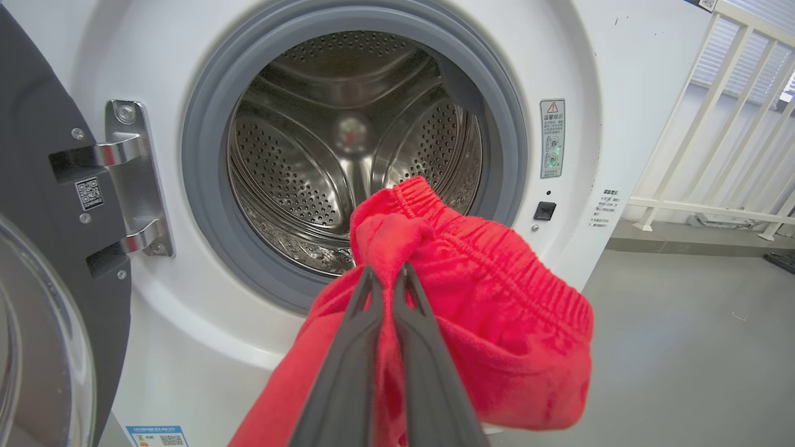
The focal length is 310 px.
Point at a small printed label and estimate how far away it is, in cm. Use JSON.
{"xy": [553, 107], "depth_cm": 27.3}
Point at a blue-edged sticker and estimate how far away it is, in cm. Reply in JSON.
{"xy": [156, 432], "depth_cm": 36.1}
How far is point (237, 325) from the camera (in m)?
0.333
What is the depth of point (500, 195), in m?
0.317
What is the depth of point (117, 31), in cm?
19.9
